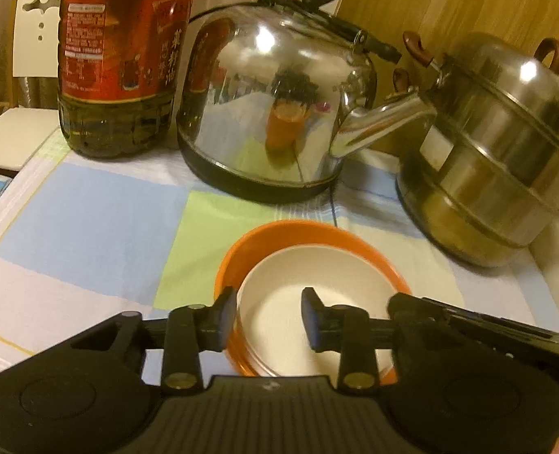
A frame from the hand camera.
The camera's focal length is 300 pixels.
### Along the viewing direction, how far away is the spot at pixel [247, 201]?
Somewhere near 34.0 centimeters.

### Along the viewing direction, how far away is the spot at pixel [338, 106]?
Somewhere near 28.1 centimeters.

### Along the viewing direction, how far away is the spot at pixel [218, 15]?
Somewhere near 26.0 centimeters.

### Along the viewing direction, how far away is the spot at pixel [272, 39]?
Somewhere near 24.6 centimeters.

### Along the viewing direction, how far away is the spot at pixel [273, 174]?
Somewhere near 32.1 centimeters.

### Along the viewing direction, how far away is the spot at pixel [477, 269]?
Somewhere near 37.3 centimeters.

